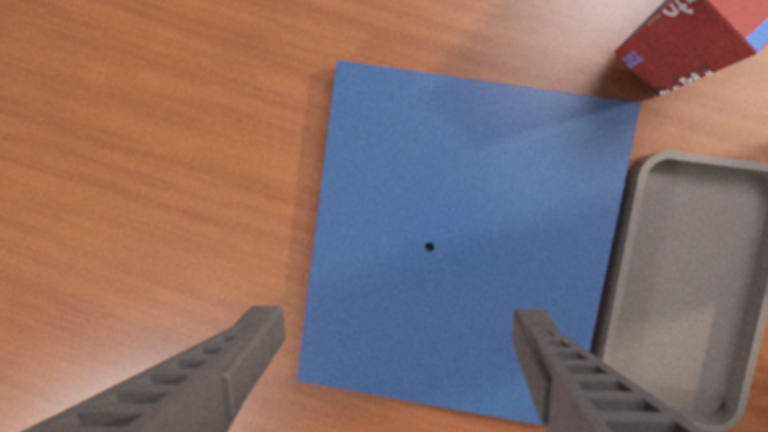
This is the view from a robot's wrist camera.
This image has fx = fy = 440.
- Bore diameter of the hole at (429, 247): 6 millimeters
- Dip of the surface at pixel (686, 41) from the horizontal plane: 90 degrees
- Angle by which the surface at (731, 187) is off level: 0 degrees
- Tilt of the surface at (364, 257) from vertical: 90 degrees
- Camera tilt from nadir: 10 degrees
